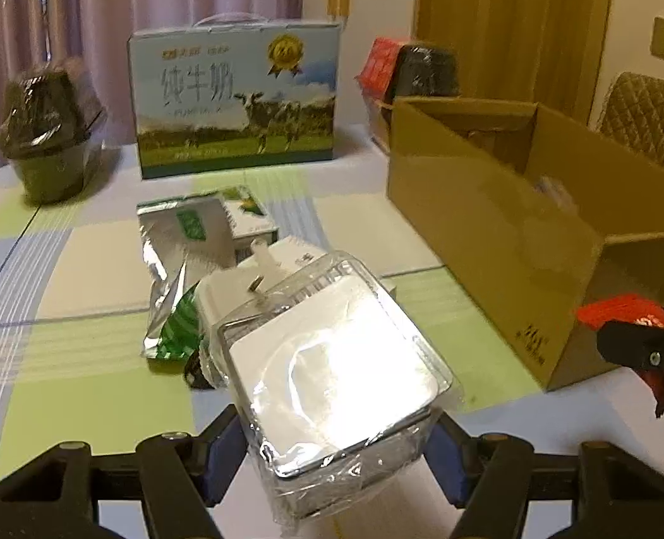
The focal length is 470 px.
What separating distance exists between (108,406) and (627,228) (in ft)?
1.706

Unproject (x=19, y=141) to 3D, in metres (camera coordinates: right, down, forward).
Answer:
(-0.380, -0.163, 0.470)

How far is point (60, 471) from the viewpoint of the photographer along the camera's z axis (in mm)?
78

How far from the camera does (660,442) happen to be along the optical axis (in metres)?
0.268

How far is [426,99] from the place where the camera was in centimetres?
51.5

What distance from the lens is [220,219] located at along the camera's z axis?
0.413m

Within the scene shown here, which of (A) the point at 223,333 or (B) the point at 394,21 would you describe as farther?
(B) the point at 394,21

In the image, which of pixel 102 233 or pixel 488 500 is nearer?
pixel 488 500

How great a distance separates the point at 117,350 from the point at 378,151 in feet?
1.662

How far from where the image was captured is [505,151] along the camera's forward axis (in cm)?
57.8

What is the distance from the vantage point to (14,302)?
0.377 m

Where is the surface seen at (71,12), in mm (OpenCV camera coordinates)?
(-796, -805, 1130)

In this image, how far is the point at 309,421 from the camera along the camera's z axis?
5.12 inches

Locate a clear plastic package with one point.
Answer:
(338, 365)

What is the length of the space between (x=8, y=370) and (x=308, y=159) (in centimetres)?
47.9

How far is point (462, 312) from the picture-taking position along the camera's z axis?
399 mm

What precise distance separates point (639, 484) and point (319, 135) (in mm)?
623
